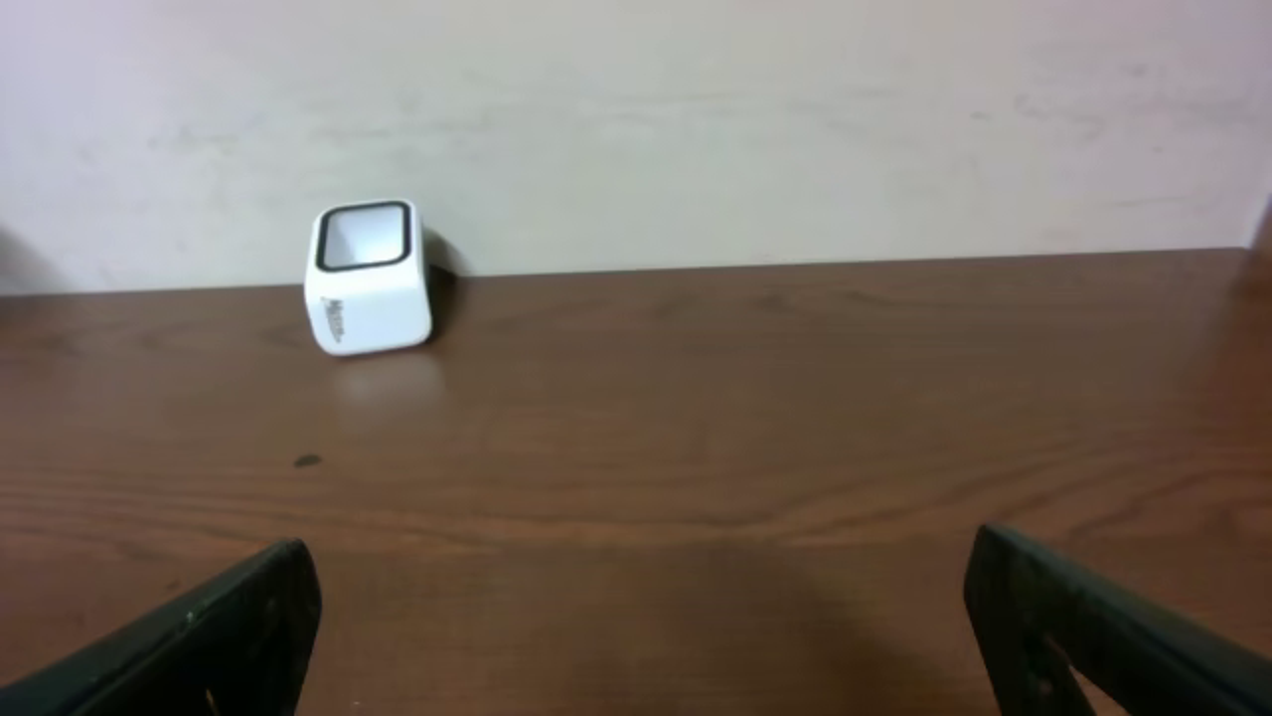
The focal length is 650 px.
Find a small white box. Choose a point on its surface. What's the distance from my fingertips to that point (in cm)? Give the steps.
Where the fingertips would meet: pixel (628, 592), depth ≈ 9.5 cm
Small white box: pixel (368, 271), depth ≈ 47.3 cm
Ahead = object depth - fingertip depth = 47.3 - 9.5 = 37.8 cm
Right of the fingertips ≈ -19.2 cm
Down from the fingertips ≈ -9.6 cm
Total distance = √(ahead² + right² + down²) = √(37.8² + (-19.2)² + (-9.6)²) = 43.5 cm
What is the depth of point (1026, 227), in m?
0.573
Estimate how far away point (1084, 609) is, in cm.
7.2
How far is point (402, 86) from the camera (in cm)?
52.8
